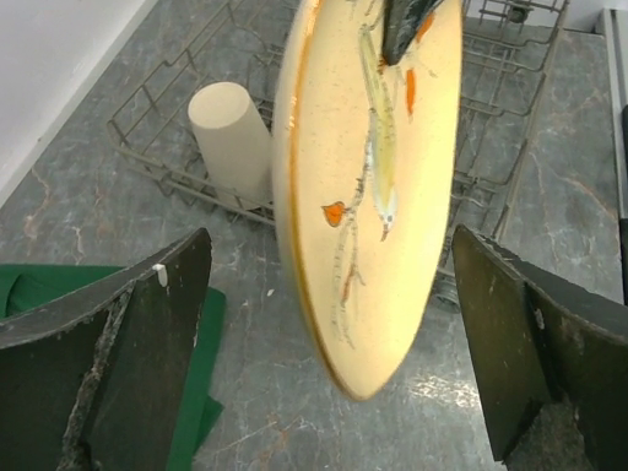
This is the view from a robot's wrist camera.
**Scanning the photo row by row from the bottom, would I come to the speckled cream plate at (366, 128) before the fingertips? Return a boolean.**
False

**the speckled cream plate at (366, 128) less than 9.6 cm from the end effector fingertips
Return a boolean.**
True

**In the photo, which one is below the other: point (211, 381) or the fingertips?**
Point (211, 381)

